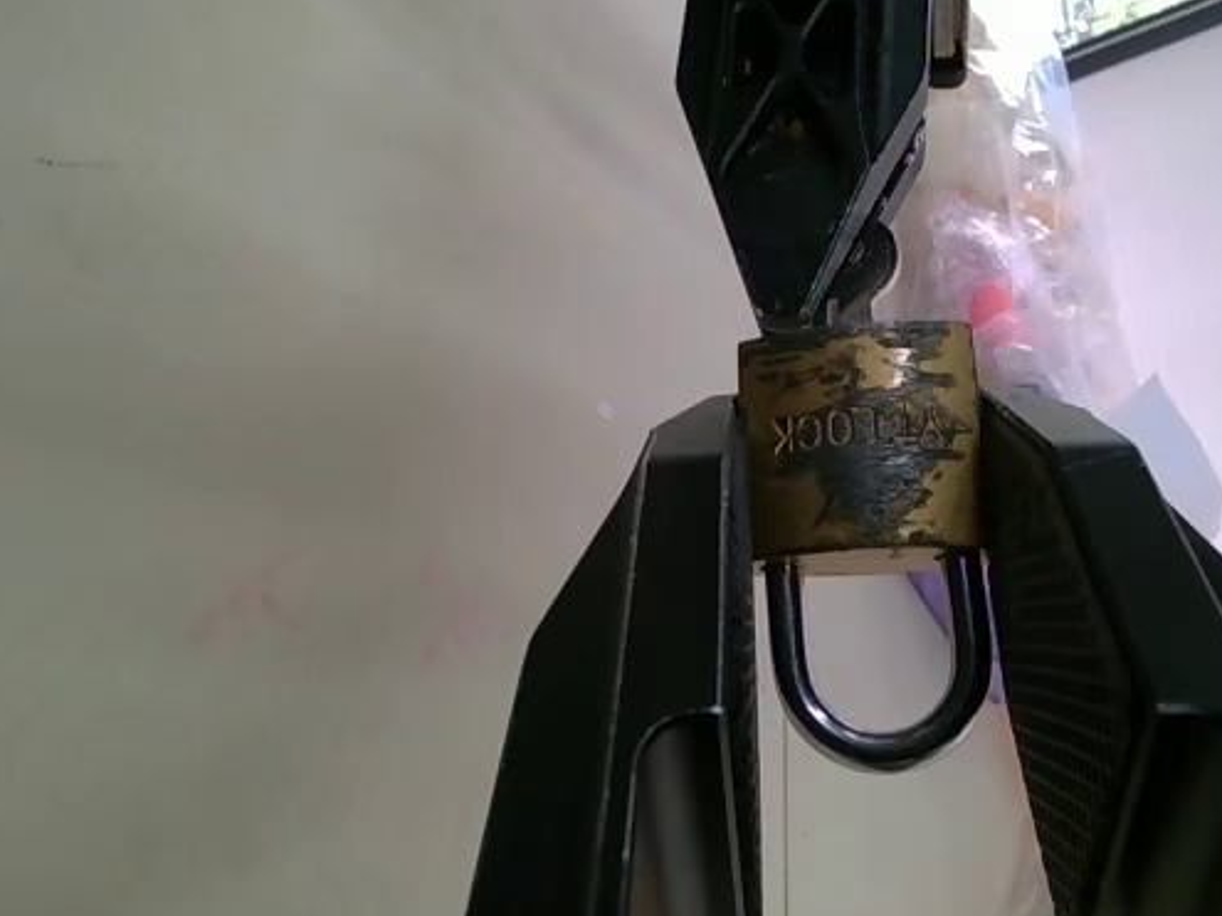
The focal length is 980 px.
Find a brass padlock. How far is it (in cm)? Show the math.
Position in the image: (860, 440)
Opposite edges: (851, 329), (869, 548)
Size in the image = √((869 − 851)² + (548 − 329)²) = 220 px
Physical size ≈ 2.1 cm
Distance = focal length × physical size ÷ size in the image = 980 × 2.1 ÷ 220 = 9.4 cm
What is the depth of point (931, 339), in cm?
9.3
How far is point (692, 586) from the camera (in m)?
0.068
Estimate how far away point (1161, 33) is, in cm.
85.0
